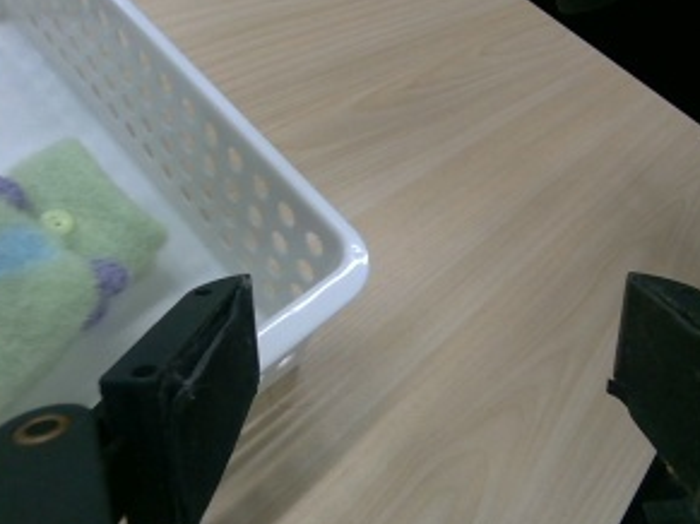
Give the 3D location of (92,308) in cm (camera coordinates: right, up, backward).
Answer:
(-8.7, -1.6, -18.5)

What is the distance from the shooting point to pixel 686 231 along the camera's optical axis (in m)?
0.338

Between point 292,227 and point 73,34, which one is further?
point 73,34

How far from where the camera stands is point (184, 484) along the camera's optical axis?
0.069 m

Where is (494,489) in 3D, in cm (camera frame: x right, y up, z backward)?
(6.1, -9.6, -21.3)

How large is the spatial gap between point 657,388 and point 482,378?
169 mm

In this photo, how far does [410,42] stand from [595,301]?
24.0 centimetres

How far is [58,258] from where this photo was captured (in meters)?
0.184

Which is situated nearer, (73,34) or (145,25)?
(145,25)

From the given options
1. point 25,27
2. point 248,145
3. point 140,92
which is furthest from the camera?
point 25,27

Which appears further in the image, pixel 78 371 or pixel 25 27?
pixel 25 27

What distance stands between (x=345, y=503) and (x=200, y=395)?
14.5 centimetres

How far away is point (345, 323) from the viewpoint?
24.4 centimetres

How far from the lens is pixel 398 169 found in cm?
31.2

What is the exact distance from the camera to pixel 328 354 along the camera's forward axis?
0.233 meters

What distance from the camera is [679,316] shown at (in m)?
0.074

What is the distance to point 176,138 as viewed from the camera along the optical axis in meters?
0.221

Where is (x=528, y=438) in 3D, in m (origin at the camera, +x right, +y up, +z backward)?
(0.081, -0.080, -0.229)

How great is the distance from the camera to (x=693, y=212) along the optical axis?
35.3cm

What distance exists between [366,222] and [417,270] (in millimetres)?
38

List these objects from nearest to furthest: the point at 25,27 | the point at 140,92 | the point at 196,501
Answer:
the point at 196,501, the point at 140,92, the point at 25,27

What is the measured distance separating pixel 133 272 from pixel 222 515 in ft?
0.315

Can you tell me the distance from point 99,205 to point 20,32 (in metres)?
0.169
